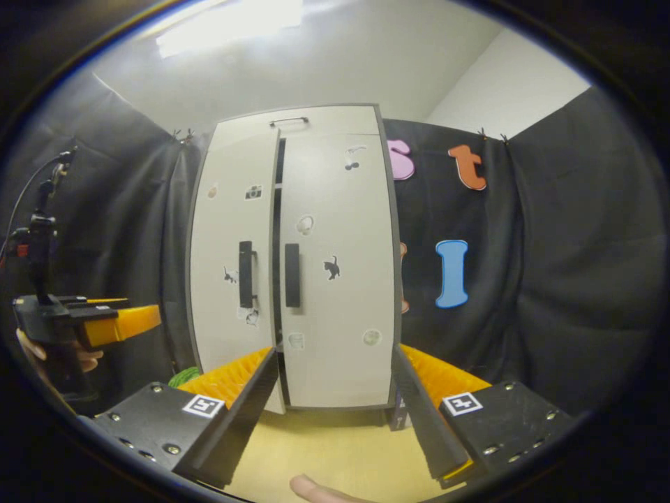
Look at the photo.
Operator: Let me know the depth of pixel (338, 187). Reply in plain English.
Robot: Around 51.2 centimeters.
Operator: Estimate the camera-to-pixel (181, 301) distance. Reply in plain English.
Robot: Roughly 75.0 centimeters from the viewpoint.
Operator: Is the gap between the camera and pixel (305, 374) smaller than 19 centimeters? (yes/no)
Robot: No.
